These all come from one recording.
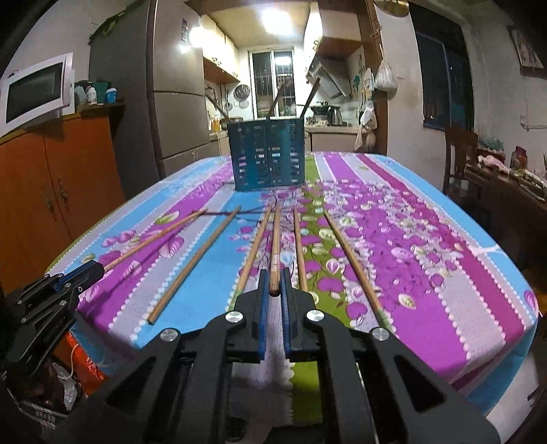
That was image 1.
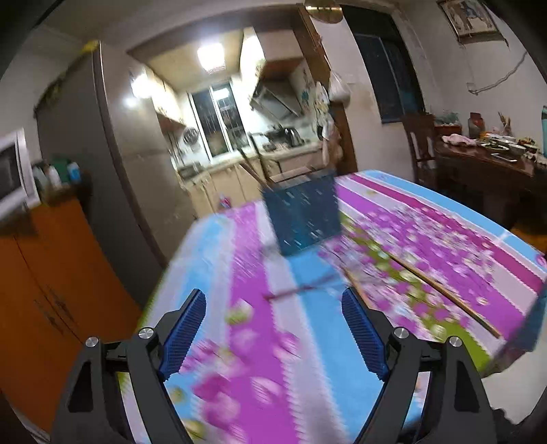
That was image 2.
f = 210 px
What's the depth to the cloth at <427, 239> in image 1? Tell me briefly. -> About 22.7 cm from the camera.
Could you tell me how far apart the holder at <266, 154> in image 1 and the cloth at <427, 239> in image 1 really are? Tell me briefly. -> approx 30.8 cm
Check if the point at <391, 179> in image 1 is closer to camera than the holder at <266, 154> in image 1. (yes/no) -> no
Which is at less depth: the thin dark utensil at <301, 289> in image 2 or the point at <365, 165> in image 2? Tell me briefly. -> That would be the thin dark utensil at <301, 289> in image 2.
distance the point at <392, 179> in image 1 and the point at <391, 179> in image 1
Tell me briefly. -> It comes to 0.3 cm.
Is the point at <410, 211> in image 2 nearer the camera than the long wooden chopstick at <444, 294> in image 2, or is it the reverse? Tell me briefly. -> Should be the long wooden chopstick at <444, 294> in image 2.
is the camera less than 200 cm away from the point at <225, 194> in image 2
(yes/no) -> no
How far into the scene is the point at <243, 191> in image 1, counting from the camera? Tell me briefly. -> Looks like 41.5 cm.
